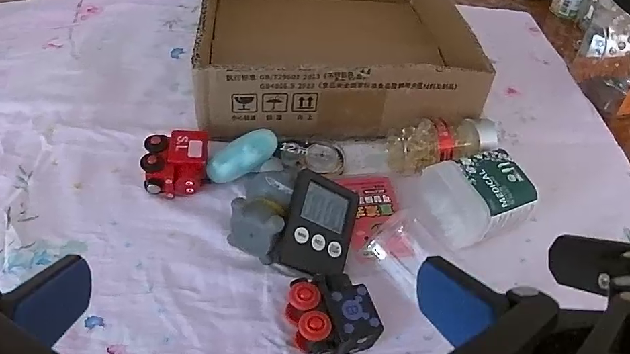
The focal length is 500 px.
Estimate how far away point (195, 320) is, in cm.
30.6
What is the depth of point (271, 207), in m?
0.332
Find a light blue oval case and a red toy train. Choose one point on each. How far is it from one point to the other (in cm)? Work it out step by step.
Light blue oval case: at (244, 154), depth ≈ 36.2 cm
Red toy train: at (176, 164), depth ≈ 37.0 cm
Offset across the image ≈ 5.1 cm
Depth offset = 37.0 - 36.2 = 0.8 cm
Straight-line distance = √(offset across the image² + depth offset²) = √(5.1² + 0.8²) = 5.2 cm
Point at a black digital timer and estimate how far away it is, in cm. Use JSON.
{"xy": [318, 224], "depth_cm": 33.1}
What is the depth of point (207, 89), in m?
0.382
